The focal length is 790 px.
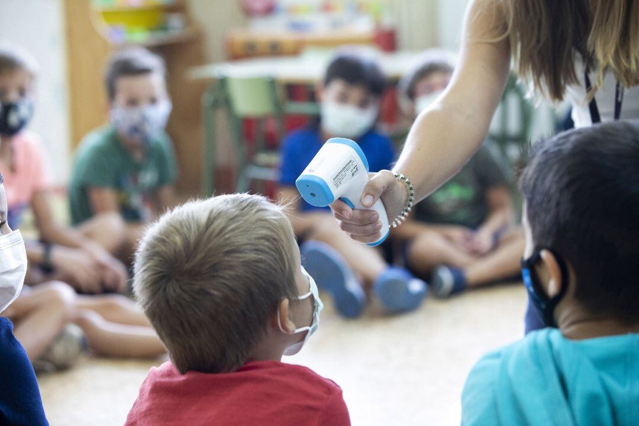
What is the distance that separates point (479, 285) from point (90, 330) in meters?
1.39

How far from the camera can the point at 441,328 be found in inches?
97.6

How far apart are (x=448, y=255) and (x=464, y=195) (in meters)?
0.28

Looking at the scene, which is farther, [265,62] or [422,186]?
[265,62]

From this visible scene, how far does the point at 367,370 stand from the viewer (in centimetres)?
218

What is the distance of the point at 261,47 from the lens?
4629 millimetres

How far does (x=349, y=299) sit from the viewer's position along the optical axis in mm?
2582

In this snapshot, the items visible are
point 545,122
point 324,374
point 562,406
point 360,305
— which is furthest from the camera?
point 545,122

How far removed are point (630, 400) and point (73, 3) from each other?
3.93m

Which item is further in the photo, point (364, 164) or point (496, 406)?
point (364, 164)

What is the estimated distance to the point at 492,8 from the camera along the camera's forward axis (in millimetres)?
1273

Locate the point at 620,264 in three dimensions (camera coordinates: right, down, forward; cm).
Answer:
(33, 6, 88)

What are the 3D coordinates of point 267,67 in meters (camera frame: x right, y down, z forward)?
(-0.26, -0.74, 4.02)

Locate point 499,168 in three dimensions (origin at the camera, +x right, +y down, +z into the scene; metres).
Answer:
(0.69, -0.17, 3.02)

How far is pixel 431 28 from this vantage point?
4.53 meters

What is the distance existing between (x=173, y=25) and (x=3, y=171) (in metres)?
2.34

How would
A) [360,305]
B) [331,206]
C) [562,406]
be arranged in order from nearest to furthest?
[562,406], [331,206], [360,305]

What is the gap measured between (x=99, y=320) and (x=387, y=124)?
227 centimetres

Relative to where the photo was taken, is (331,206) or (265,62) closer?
(331,206)

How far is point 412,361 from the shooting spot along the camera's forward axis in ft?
7.29

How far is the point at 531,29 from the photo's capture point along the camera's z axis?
1.23m

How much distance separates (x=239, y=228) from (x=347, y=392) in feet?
3.86

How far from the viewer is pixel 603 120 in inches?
49.2
